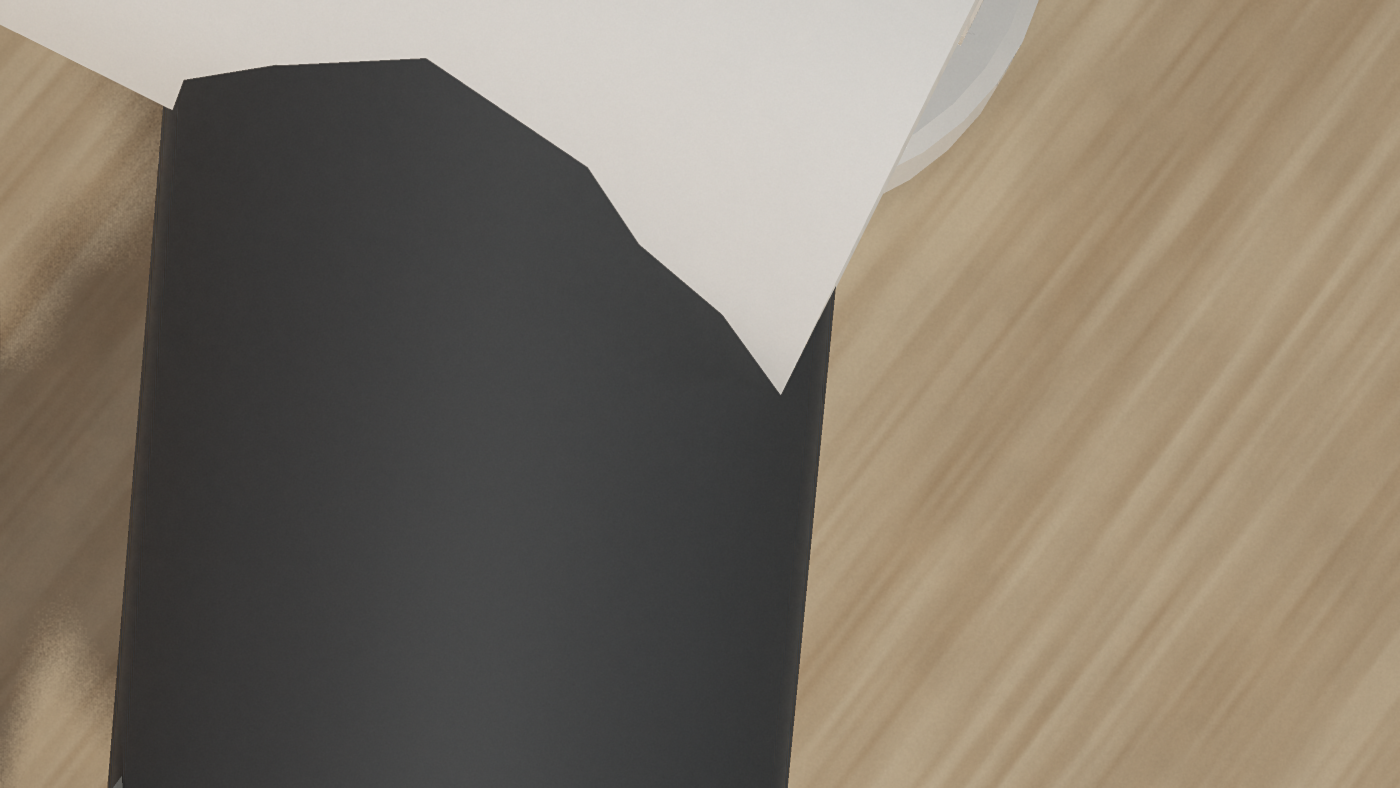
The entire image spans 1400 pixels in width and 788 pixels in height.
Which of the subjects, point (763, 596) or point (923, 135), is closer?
point (763, 596)

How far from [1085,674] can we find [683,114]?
1.416 feet

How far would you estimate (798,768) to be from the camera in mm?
728

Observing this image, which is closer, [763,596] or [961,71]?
[763,596]

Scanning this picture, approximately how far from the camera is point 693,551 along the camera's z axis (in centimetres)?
34.1

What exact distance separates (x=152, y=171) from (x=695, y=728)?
42.7cm

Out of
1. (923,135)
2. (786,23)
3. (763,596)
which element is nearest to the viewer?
(786,23)

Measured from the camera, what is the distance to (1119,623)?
73.7 centimetres

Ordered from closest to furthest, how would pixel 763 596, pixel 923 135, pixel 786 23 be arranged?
pixel 786 23
pixel 763 596
pixel 923 135

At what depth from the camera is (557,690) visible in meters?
0.335

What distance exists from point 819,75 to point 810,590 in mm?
424

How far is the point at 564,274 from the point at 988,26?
0.406m

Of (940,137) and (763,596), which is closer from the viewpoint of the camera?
(763,596)

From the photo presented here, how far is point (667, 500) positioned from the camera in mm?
339

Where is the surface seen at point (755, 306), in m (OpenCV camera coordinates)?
(0.006, -0.009, 0.335)

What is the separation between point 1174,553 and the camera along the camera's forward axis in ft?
2.429

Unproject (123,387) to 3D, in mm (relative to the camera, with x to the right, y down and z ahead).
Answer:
(-132, -1, 734)

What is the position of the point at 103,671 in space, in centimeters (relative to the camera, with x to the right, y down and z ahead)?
(-13.4, 6.2, 72.3)

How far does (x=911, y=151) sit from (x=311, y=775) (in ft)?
1.328

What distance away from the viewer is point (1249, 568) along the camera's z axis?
29.17 inches

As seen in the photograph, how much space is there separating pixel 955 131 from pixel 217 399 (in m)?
0.407

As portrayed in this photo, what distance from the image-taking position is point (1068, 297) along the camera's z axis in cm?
74.9

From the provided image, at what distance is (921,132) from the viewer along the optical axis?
0.718m
